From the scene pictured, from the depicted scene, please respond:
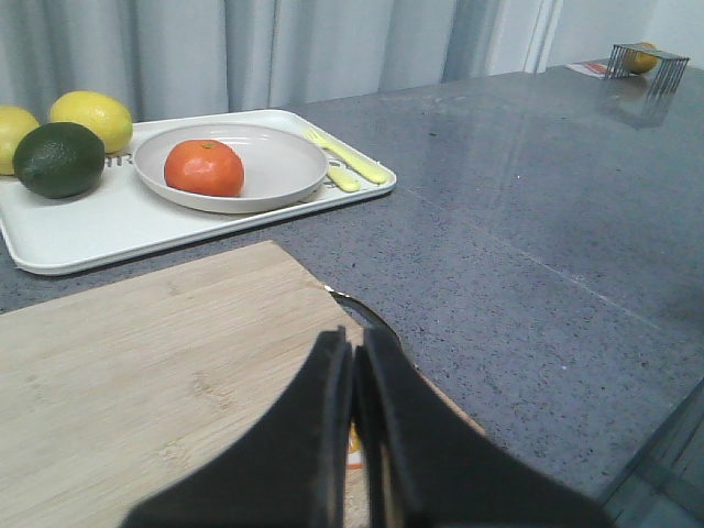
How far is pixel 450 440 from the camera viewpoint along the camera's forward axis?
7.5 cm

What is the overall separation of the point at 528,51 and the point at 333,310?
1.021m

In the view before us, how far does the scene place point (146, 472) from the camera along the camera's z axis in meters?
0.264

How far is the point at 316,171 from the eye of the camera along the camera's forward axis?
1.915ft

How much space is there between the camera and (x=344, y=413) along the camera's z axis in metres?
0.100

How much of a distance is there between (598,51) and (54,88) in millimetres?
1250

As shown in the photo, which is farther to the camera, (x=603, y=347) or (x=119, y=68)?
(x=119, y=68)

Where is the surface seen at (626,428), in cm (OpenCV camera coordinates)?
(17.1, 11.8, 34.0)

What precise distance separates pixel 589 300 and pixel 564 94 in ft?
2.377

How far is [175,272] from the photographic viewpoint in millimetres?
402

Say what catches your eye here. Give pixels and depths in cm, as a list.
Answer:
- wooden board (144,375): 31.5 cm

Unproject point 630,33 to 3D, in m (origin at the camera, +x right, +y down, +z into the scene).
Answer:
(0.729, -0.540, 1.427)

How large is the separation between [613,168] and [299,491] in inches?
30.38

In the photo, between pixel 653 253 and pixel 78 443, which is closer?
pixel 78 443

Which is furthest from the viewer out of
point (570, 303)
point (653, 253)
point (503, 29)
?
point (503, 29)

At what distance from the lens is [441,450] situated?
2.85 inches

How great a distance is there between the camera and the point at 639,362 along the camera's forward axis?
0.395 metres

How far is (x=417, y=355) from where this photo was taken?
37.5cm
